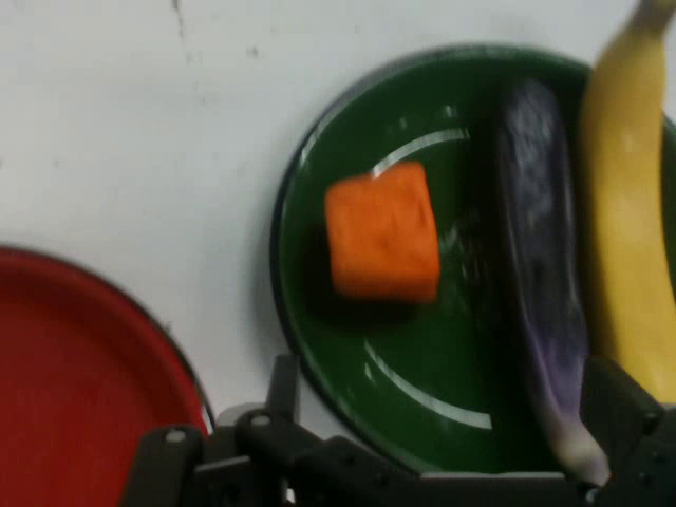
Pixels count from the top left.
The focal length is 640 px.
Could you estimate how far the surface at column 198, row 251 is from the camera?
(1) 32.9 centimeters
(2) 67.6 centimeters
(1)

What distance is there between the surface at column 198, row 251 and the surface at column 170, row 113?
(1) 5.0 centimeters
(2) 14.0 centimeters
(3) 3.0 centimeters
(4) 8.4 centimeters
(4)

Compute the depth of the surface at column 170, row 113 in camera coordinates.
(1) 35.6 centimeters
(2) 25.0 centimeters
(1)

